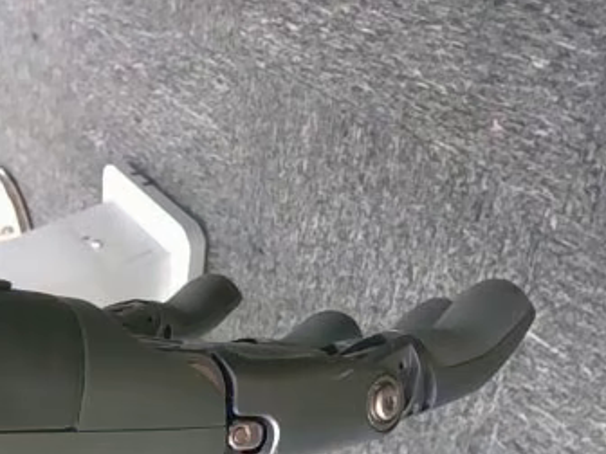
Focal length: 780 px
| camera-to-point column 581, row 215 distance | 63 centimeters |
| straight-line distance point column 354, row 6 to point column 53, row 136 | 88 centimeters |
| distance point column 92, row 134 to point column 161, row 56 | 29 centimeters |
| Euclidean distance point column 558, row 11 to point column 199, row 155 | 59 centimeters |
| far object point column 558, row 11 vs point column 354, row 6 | Point column 354, row 6 |
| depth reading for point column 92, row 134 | 134 centimeters |
